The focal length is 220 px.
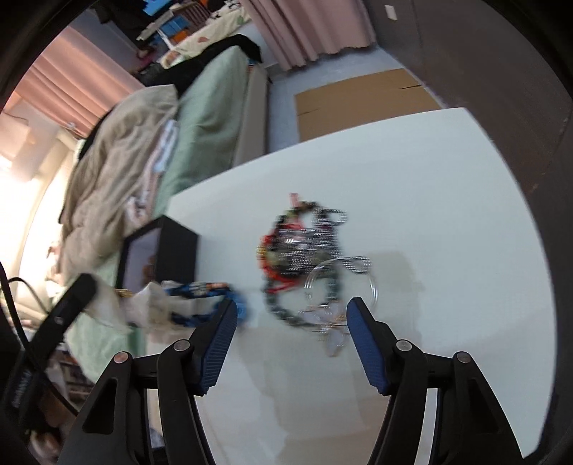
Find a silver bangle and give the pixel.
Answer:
[340,286]

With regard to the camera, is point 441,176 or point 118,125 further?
point 118,125

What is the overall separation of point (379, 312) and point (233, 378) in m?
0.141

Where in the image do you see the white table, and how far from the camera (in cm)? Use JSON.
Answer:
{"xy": [430, 214], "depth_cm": 15.0}

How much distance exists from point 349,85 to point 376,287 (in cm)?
118.3

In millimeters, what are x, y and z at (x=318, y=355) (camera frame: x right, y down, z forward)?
(22, 84, 153)

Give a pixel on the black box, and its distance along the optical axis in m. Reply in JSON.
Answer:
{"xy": [168, 250], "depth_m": 0.209}

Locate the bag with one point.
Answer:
[150,303]

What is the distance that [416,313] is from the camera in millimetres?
132

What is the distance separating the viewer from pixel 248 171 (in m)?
0.261

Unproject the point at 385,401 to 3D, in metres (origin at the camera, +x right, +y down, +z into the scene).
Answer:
(0.069, 0.112, 0.117)

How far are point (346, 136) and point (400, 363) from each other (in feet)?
0.728

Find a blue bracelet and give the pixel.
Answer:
(200, 289)

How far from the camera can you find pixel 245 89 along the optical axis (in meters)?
0.755

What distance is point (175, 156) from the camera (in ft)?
1.368

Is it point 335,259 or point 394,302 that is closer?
point 394,302

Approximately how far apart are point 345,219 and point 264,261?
0.260 ft

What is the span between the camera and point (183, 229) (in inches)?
9.33

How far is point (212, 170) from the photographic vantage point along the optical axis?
18.95 inches

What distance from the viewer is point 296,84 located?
110.6cm

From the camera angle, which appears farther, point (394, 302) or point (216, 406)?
point (216, 406)

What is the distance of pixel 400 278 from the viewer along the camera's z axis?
5.78 inches
